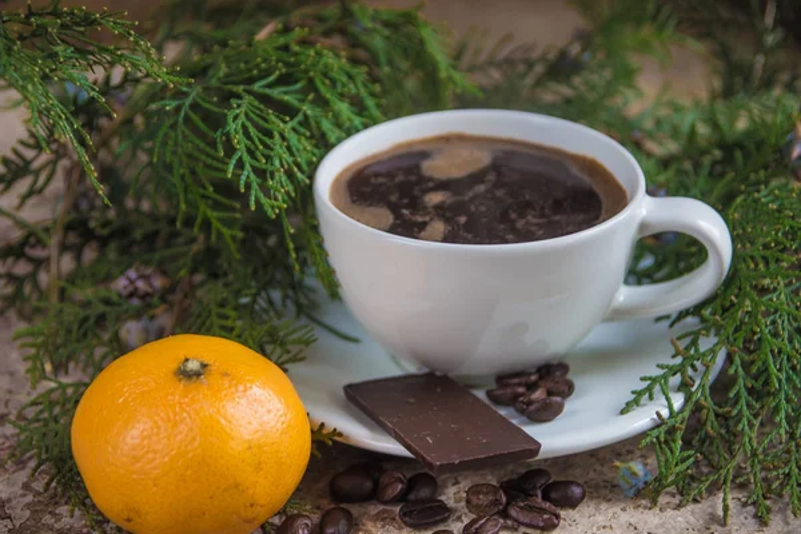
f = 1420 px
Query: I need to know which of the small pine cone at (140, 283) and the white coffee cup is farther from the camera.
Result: small pine cone
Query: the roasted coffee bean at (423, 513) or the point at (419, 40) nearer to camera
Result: roasted coffee bean at (423, 513)
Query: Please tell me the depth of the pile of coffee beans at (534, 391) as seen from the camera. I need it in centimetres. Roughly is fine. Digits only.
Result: 41
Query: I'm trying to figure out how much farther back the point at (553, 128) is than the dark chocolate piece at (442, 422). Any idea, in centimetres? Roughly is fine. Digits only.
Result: 7
